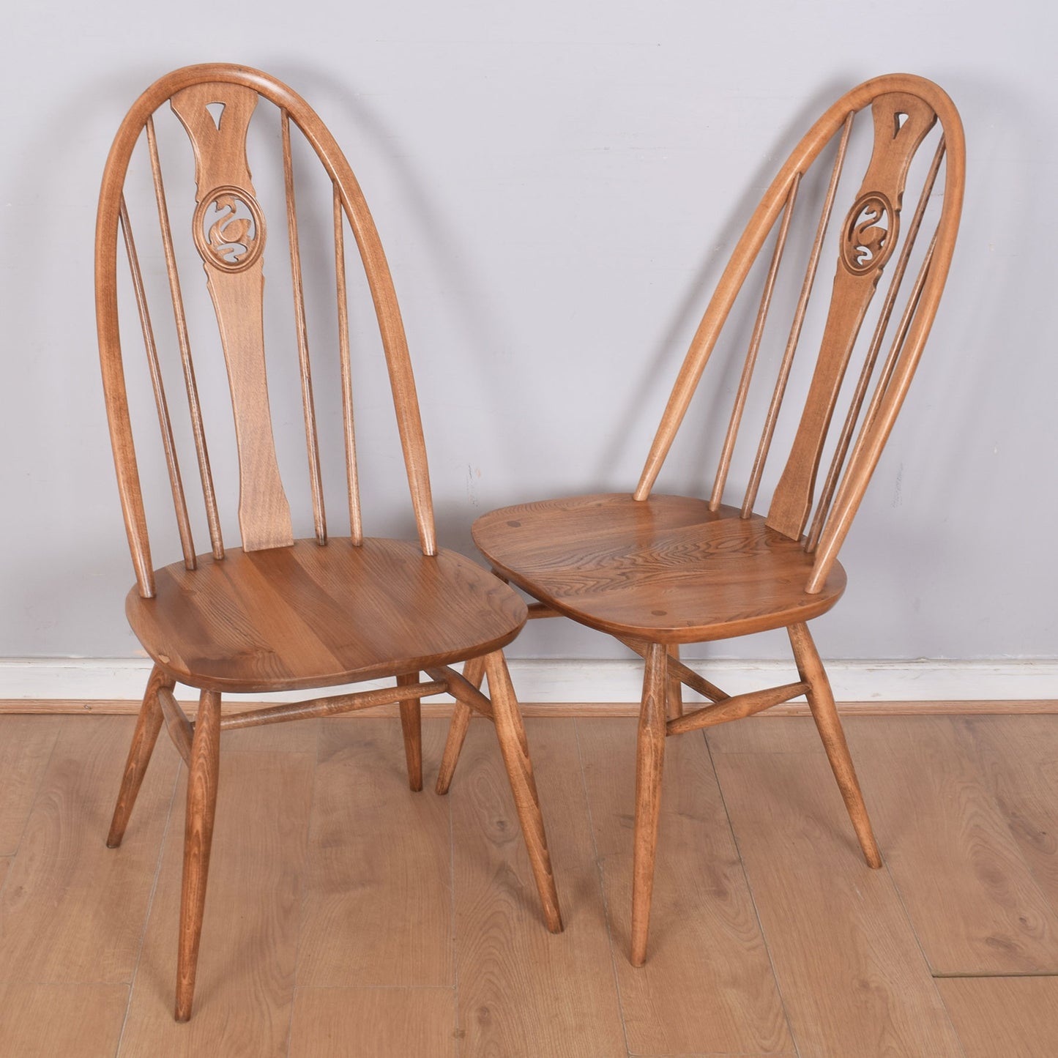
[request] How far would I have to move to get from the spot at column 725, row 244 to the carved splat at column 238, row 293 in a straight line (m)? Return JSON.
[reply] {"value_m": 0.57}
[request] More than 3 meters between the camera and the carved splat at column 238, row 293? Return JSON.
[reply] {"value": false}
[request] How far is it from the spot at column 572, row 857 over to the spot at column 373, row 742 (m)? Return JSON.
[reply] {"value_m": 0.34}
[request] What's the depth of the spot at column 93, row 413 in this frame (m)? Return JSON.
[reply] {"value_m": 2.03}
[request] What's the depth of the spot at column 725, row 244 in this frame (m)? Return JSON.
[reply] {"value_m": 1.99}
